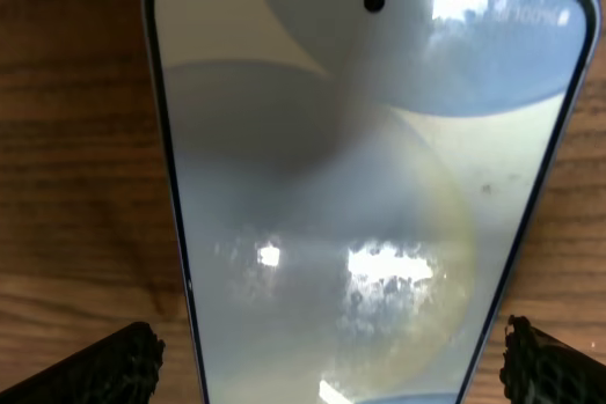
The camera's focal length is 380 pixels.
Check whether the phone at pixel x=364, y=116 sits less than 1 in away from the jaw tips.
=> nope
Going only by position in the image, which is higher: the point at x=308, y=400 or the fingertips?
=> the fingertips
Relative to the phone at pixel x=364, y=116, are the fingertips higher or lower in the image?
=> lower
